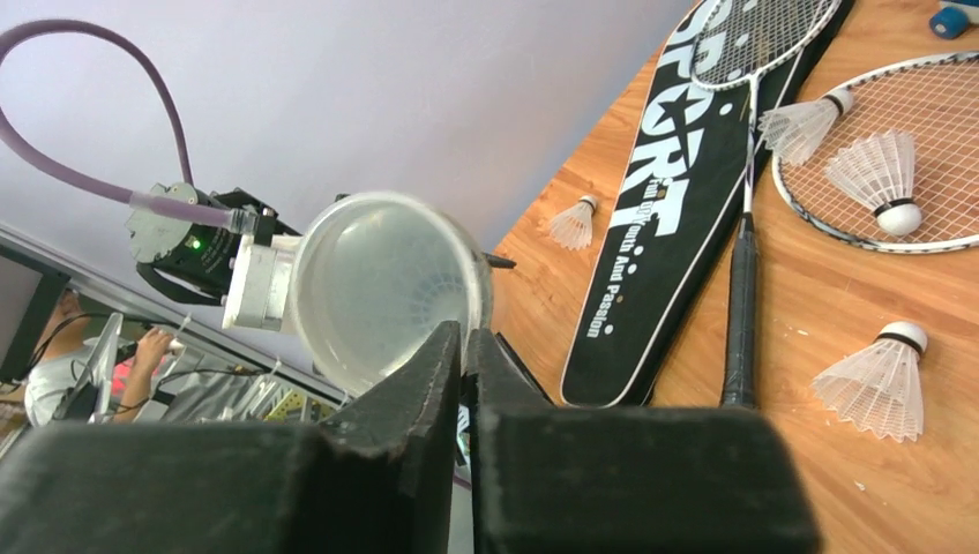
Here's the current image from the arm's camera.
Looking at the lattice-skirted shuttlecock at (573, 222), how wide is it (centimetres)? Leave out the unit.
=> 5.4
Report the point-to-point distance between the racket handle at (739, 364) and the tube at (209, 216). I need it in centimetres. Leave out the unit.
=> 40.9
Guess how far the lattice-skirted shuttlecock at (573, 222) is from the lens. I need it in centimetres. Leave out the unit.
=> 69.5
